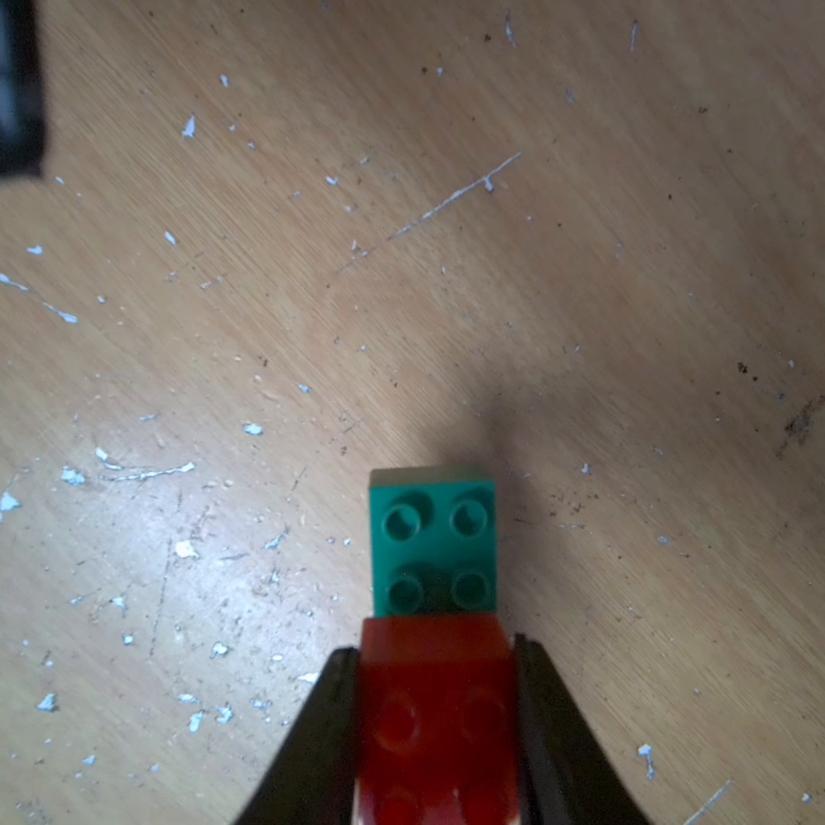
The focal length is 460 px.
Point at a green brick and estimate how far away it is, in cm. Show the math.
Pixel: (430, 542)
Opposite edges: (371, 550), (496, 545)
Apparent size = √((496 − 371)² + (550 − 545)²) = 125 px
Actual size ≈ 2.9 cm
Depth = focal length × actual size / apparent size = 460 × 2.9 / 125 = 10.7 cm
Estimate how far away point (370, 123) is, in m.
0.175
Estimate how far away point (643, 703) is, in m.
0.205
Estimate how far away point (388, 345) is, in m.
0.183
